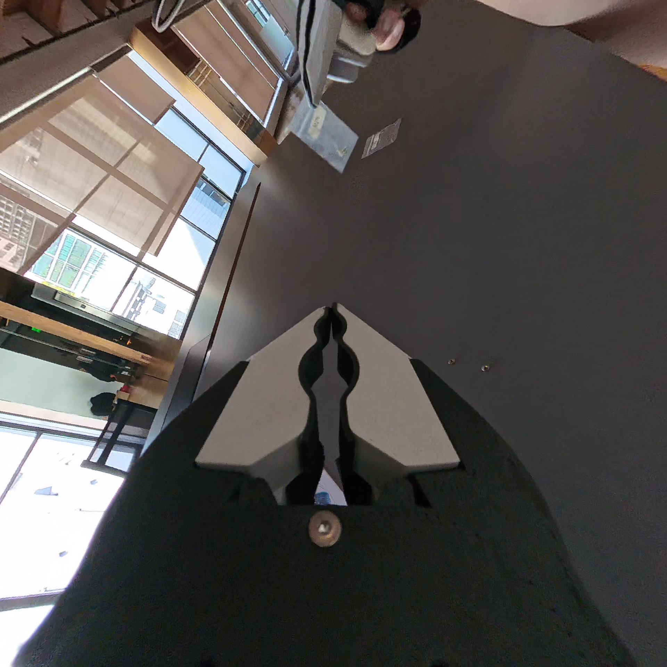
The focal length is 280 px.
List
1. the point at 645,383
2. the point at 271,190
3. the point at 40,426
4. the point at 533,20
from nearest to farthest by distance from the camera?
the point at 645,383, the point at 533,20, the point at 271,190, the point at 40,426

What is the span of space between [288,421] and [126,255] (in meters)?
4.537

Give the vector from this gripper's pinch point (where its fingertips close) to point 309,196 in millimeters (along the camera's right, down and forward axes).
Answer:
(-43, -234, 355)

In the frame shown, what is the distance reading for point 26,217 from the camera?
283.0 centimetres

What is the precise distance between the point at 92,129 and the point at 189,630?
5514mm

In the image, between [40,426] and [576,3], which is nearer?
[576,3]

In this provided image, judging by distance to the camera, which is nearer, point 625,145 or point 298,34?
point 625,145

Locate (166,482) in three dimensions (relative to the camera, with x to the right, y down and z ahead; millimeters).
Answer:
(-37, 33, 61)

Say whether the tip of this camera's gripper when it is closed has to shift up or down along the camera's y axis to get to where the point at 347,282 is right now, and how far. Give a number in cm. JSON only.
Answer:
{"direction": "up", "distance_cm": 4.3}

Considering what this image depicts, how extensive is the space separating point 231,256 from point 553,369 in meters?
0.689

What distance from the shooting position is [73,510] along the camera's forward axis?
2502 mm

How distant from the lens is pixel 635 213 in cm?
15.8

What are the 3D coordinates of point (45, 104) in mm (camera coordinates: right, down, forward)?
(-3410, -2711, 3312)

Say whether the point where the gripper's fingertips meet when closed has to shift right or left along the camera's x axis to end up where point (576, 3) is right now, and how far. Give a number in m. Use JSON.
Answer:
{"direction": "right", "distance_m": 0.204}

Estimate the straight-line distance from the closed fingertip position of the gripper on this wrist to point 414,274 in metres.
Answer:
0.129

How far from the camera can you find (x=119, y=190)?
12.102 feet

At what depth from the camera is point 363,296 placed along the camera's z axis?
286 mm

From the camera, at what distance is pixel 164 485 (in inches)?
2.39

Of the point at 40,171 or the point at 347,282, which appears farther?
the point at 40,171

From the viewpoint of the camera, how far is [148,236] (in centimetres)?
378.7

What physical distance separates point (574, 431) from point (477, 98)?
0.343m

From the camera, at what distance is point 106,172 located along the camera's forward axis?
362.9 cm

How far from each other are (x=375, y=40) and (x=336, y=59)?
0.039 meters

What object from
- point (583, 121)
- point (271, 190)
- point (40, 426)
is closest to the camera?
point (583, 121)

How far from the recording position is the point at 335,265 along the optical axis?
34.8 cm

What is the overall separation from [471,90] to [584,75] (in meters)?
0.123

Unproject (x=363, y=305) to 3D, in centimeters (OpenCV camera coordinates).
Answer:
(3.0, -2.8, 28.0)
